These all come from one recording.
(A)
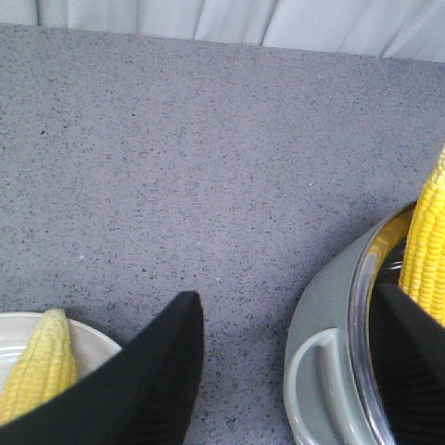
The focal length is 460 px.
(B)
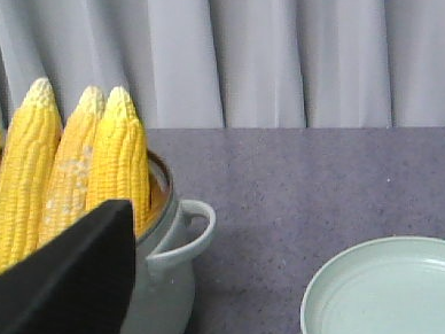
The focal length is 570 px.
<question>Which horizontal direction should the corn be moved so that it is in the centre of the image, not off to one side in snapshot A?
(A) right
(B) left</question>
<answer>(B)</answer>
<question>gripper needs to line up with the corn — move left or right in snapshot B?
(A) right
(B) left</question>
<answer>(B)</answer>
